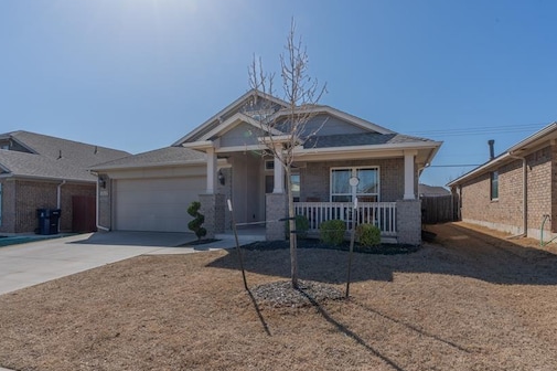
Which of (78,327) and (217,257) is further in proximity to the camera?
(217,257)

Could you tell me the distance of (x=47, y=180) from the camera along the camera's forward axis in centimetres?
1743

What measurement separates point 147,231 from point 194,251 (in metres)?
6.56

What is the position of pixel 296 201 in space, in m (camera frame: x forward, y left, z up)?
(12.96, -0.63, -0.58)

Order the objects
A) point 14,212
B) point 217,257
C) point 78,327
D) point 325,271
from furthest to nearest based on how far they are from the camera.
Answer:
1. point 14,212
2. point 217,257
3. point 325,271
4. point 78,327

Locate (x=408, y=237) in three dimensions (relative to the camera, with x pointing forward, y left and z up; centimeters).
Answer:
(1013, -362, -146)

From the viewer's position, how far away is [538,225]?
11.1m

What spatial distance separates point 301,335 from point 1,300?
5235 mm

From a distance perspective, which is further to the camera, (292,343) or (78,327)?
(78,327)

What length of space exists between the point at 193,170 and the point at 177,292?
9223 mm

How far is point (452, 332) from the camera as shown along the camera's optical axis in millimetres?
4085

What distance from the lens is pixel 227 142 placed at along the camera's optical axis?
11.9 m

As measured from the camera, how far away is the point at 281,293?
5.49m

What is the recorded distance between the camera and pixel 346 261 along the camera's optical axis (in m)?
7.66

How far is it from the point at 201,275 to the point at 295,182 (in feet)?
23.3

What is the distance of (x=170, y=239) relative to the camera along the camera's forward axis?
1303 cm

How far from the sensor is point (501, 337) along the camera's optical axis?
13.0ft

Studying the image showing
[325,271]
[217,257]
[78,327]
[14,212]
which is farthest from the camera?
[14,212]

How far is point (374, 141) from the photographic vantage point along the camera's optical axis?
1102cm

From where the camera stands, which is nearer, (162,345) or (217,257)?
(162,345)

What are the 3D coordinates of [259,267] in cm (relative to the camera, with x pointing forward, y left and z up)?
(755, 39, -172)

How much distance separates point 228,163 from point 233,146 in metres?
1.78

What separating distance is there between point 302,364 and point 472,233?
14.3 metres
